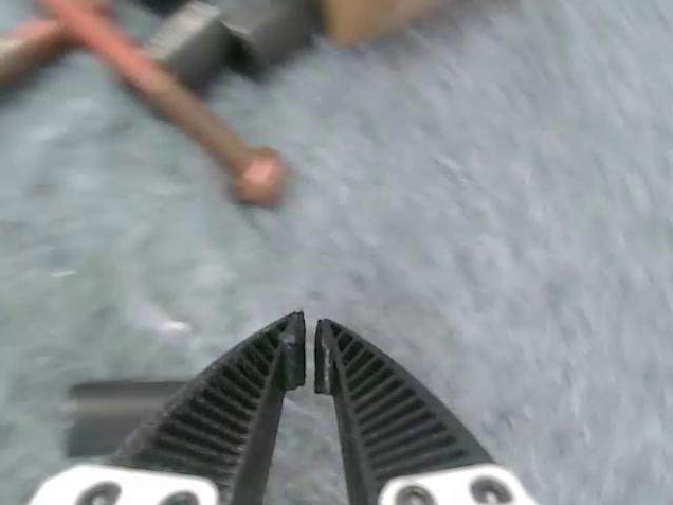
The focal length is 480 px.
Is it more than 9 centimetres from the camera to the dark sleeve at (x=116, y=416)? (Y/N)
Y.
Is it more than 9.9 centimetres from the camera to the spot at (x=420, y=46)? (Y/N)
Y.
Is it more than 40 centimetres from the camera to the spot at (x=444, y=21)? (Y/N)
N.
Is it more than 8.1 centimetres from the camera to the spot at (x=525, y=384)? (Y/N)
Y.
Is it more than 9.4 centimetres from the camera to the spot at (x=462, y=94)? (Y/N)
Y.
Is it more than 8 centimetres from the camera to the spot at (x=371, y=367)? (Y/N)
Y.
